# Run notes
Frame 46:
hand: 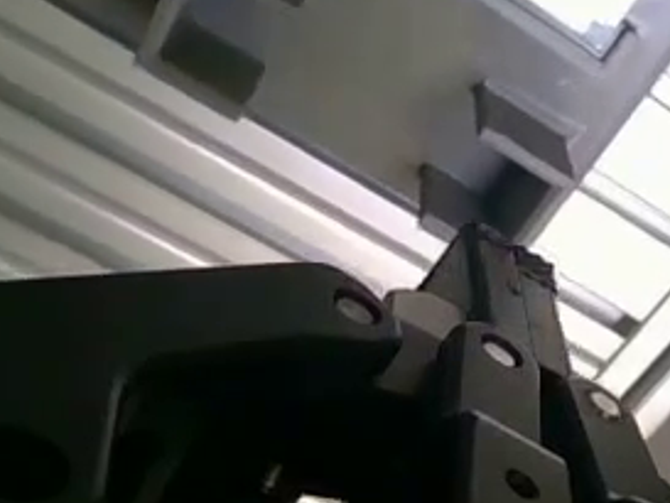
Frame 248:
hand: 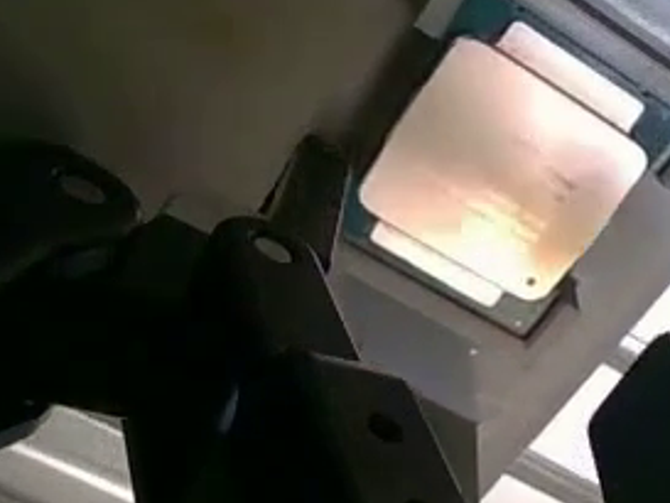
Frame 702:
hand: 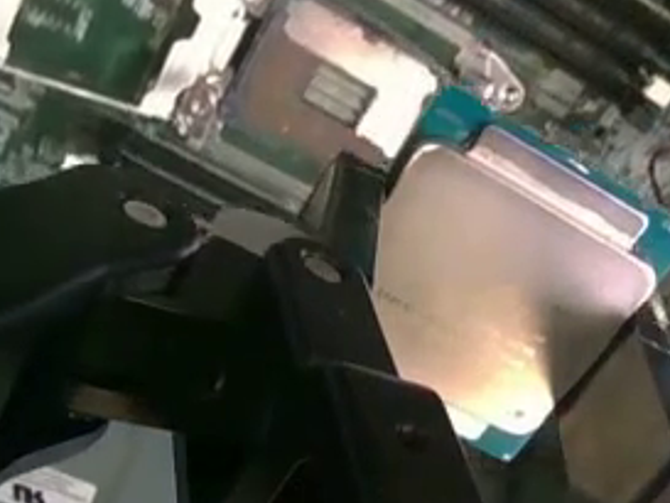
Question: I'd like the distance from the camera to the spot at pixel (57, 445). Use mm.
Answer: 101mm

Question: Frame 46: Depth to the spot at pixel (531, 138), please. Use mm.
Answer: 293mm

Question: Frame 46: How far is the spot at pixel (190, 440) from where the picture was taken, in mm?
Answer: 98mm

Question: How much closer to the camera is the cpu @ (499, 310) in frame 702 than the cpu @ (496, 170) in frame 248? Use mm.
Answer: 27mm

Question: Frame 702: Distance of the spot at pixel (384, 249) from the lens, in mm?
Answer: 142mm

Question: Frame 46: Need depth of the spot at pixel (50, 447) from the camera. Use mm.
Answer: 75mm

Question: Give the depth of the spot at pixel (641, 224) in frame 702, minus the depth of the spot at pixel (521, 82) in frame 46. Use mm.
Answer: -172mm

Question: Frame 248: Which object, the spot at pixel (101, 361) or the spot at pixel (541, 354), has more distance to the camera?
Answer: the spot at pixel (541, 354)

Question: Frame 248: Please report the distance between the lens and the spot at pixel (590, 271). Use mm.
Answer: 195mm

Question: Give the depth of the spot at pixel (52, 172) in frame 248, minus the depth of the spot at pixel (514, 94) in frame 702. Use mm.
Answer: -199mm

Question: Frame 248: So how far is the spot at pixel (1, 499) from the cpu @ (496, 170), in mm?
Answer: 157mm

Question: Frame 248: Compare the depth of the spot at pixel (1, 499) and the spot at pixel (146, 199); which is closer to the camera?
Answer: the spot at pixel (146, 199)

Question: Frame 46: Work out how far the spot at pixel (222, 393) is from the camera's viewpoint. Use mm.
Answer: 96mm

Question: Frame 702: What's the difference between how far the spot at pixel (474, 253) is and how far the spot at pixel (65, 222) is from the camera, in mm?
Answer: 39mm

